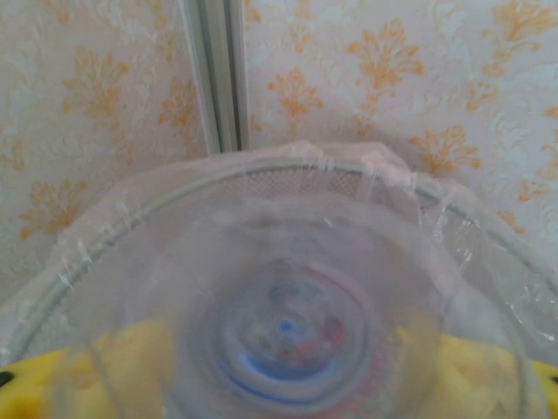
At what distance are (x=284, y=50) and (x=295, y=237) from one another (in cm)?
18.1

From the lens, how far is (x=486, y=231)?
0.177 metres

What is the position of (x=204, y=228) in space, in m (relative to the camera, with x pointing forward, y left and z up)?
(0.202, 0.044, -0.011)

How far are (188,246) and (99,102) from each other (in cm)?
13.3

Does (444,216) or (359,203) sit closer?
(444,216)

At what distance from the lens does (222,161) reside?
19.6 cm

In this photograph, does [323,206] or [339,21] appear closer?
[323,206]

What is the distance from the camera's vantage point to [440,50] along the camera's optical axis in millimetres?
236

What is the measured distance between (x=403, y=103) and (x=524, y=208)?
135 millimetres

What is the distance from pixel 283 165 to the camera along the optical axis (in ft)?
0.661

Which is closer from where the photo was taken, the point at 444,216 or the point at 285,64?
the point at 444,216

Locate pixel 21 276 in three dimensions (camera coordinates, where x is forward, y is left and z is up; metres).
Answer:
(0.249, 0.190, -0.050)

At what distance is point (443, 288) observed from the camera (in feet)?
0.610

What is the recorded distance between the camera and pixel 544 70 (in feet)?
0.702

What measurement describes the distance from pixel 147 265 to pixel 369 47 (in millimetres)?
220

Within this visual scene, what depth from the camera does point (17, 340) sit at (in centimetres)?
13.8

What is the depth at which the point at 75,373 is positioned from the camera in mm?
70
